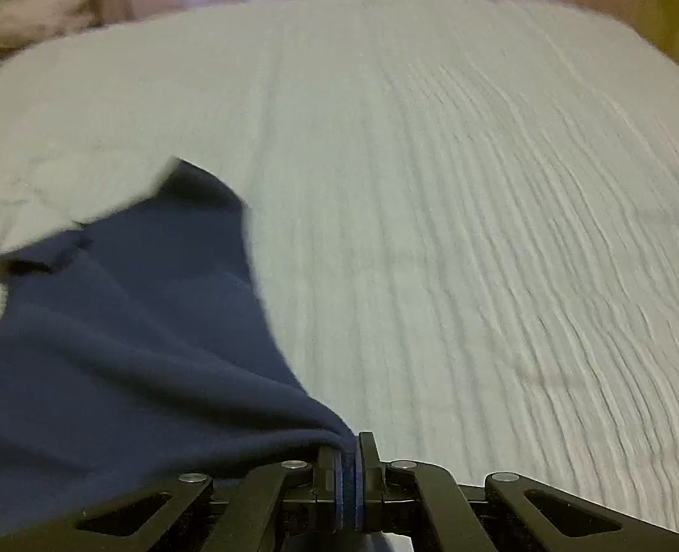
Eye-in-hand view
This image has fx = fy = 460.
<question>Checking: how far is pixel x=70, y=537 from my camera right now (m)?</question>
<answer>0.057 metres.</answer>
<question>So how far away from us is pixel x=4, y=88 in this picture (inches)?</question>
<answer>30.3 inches.</answer>
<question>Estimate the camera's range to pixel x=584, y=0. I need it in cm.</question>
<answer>115.4 centimetres.</answer>
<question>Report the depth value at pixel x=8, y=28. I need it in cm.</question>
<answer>94.1 centimetres.</answer>
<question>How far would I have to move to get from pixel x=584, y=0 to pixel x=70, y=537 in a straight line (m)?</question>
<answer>1.668 metres.</answer>
